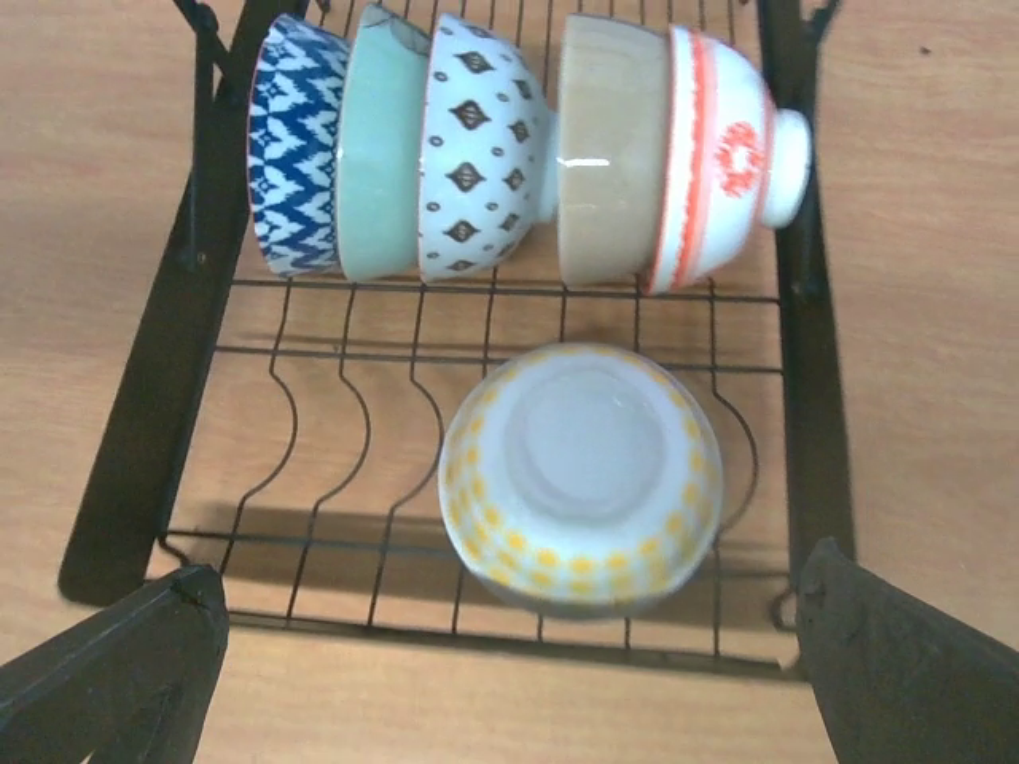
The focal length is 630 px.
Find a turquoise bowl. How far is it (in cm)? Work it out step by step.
Position in the image: (384, 96)
Edge pixels: (339, 140), (420, 145)
Span in the image = √((420 - 339)² + (145 - 140)²) = 81 px
True span ≈ 3.0 cm
Distance = focal length · true span / span in the image = 630 · 3.0 / 81 = 23.3 cm
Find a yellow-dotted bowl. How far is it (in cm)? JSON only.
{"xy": [581, 460], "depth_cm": 22.4}
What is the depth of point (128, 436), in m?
0.261
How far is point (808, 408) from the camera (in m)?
0.258
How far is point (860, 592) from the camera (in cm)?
7.8
